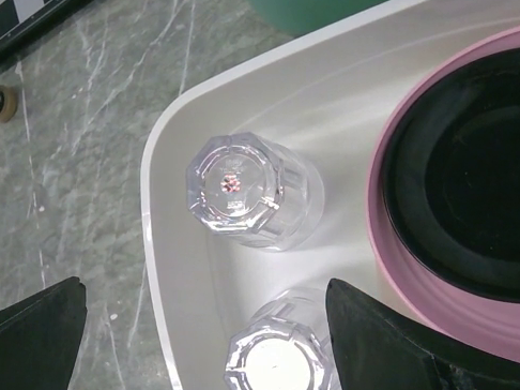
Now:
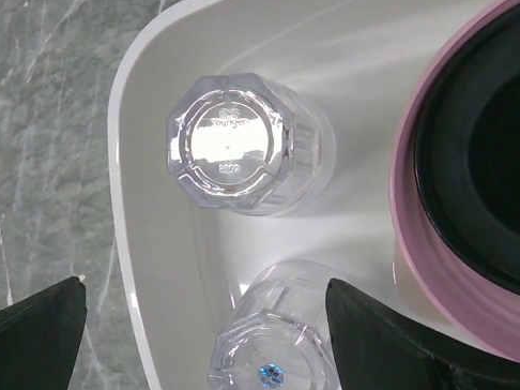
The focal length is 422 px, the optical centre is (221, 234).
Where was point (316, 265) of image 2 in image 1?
[315, 289]
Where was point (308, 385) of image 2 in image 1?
[308, 378]
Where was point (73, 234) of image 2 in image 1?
[107, 278]
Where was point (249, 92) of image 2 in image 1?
[248, 146]
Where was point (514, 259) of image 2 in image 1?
[472, 267]
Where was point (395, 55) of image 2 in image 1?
[364, 117]
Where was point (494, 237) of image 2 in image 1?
[454, 250]
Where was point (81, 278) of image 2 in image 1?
[114, 317]
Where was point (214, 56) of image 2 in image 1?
[222, 125]
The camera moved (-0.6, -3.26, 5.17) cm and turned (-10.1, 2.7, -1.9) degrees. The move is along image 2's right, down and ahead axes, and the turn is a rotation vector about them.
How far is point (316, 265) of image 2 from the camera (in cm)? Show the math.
Match in image 1: (315, 289)
Lens distortion: small
Corrected for the turn = (315, 289) rotated by (10.1, -2.7, 1.9) degrees = (293, 217)
Parallax in y = 217 − 265 = -48 px
Pixels from centre = 217 − 234 = -17 px
Depth = (focal length × move down − pixels from centre × move ahead) ÷ parallax = (422 × (-3.26) − (-17) × 5.17) ÷ (-48) = (-1375.72 − (-87.89)) ÷ (-48) = -1287.83 ÷ (-48) = 26.8 cm
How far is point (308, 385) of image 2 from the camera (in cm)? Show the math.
Match in image 1: (308, 378)
Lens distortion: small
Corrected for the turn = (308, 378) rotated by (10.1, -2.7, 1.9) degrees = (281, 300)
Parallax in y = 300 − 385 = -85 px
Pixels from centre = 300 − 234 = 66 px
Depth = (focal length × move down − pixels from centre × move ahead) ÷ parallax = (422 × (-3.26) − 66 × 5.17) ÷ (-85) = (-1375.72 − 341.22) ÷ (-85) = -1716.94 ÷ (-85) = 20.2 cm
